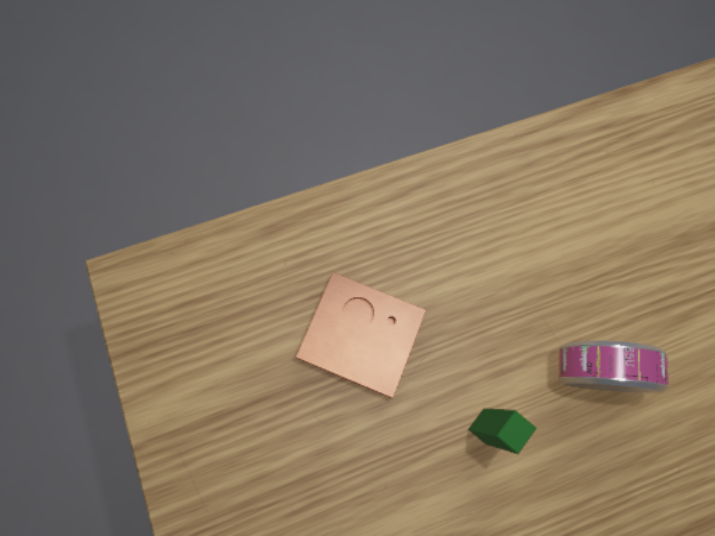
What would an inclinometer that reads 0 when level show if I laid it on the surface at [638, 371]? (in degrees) 0°
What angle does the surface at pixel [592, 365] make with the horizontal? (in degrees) 46°
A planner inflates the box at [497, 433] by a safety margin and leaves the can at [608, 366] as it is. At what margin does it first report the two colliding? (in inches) 2.3in
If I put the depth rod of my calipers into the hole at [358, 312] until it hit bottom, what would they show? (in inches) 0.3in
